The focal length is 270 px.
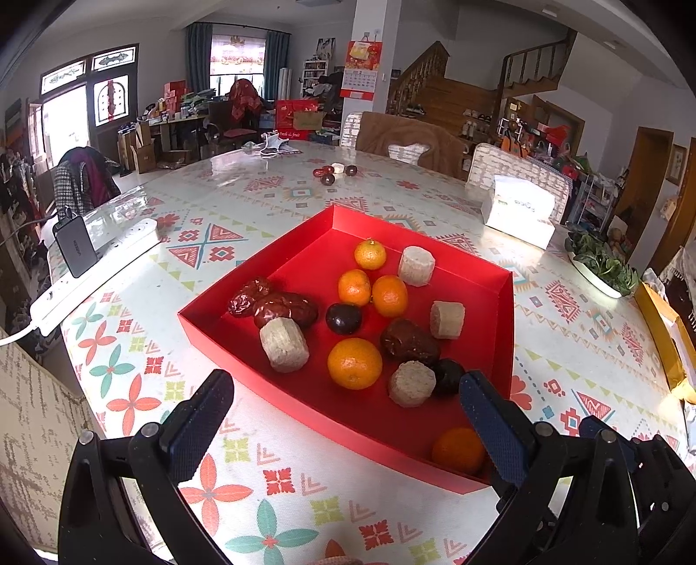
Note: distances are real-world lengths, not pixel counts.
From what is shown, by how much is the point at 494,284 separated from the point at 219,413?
0.984 ft

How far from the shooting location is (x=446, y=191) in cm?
56.0

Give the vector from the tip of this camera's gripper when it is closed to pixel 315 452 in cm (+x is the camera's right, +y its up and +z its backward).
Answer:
(-2.0, -6.6, -1.8)

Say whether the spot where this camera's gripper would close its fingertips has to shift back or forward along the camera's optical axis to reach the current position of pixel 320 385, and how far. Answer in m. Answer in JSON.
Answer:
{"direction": "forward", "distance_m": 0.052}

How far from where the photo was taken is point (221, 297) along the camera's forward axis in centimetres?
21.0

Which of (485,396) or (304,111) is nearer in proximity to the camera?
(485,396)

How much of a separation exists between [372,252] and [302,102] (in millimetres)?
2844

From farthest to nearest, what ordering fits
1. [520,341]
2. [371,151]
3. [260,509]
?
[371,151] > [520,341] > [260,509]

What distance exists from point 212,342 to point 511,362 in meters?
0.214

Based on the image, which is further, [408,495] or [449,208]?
[449,208]

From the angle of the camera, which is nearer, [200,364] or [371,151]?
[200,364]

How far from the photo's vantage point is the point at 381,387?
7.32 inches

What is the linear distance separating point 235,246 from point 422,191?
40.7 cm

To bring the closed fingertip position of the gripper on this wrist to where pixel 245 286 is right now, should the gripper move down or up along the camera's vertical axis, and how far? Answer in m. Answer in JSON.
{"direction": "up", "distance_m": 0.040}

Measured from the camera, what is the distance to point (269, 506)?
0.116 meters

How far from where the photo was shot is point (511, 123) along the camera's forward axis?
194.8 centimetres

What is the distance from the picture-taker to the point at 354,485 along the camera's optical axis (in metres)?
0.133

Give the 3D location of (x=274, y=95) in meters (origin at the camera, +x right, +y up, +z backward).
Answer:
(-1.811, 4.899, -5.132)

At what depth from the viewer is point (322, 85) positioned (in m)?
2.284

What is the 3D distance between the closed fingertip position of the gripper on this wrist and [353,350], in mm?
38

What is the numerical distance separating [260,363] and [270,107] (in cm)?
402.1

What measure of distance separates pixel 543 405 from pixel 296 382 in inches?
8.59

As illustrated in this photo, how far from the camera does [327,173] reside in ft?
1.691

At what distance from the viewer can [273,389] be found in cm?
14.6

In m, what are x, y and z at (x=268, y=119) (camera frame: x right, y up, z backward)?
(-1.079, 2.375, -2.978)

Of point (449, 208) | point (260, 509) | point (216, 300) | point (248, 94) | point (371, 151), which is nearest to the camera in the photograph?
point (260, 509)

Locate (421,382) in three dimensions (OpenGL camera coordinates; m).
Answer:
(0.051, -0.061, -0.172)
